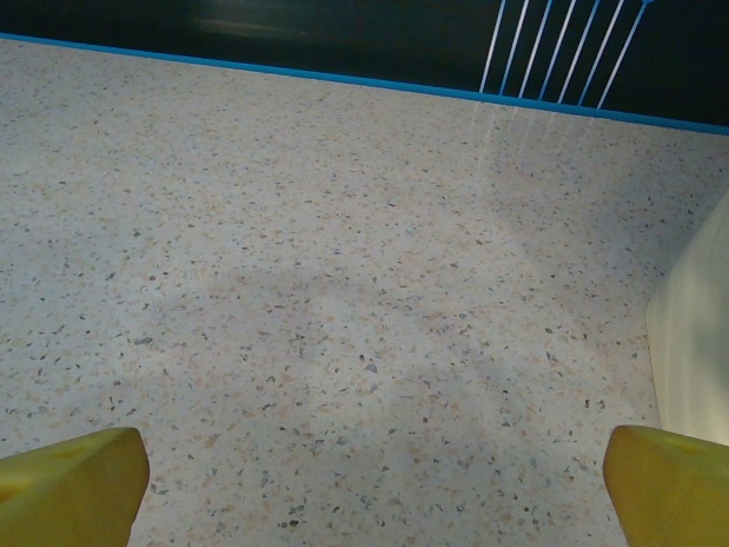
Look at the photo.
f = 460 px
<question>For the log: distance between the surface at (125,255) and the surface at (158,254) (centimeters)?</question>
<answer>about 1.6 cm</answer>
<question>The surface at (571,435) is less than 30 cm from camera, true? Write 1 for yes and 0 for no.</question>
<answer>1</answer>
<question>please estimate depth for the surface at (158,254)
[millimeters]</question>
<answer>about 241 mm</answer>
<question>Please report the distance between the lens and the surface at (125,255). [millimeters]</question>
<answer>about 238 mm</answer>
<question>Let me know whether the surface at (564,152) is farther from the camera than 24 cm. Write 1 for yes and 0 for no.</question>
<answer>1</answer>
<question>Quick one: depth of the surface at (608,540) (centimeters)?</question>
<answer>about 15.9 cm</answer>
